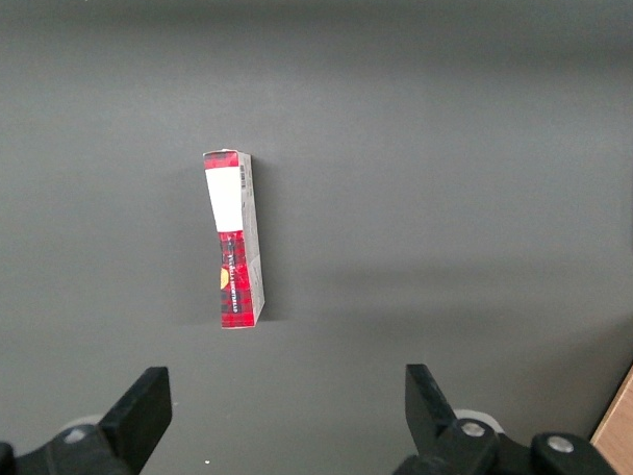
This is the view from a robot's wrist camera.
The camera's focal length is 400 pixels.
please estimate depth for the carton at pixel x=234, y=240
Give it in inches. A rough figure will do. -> About 19 in.
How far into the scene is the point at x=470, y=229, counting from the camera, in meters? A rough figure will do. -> That's 0.54 m.
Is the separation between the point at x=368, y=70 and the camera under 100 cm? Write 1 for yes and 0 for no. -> 1
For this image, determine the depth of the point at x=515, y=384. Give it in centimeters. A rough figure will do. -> The camera is 58 cm from the point at x=515, y=384.
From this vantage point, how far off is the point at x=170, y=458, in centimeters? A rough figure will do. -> About 61 cm.
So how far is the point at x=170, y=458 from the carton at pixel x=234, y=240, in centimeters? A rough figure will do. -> I'd say 37 cm.
